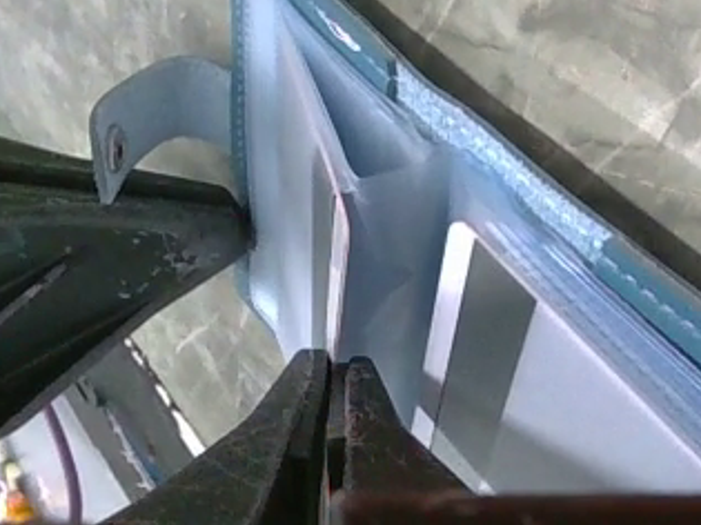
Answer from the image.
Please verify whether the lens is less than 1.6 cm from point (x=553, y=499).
Nope.
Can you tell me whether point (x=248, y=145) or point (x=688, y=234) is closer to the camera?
point (x=688, y=234)
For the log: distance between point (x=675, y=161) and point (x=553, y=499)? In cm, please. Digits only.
8.5
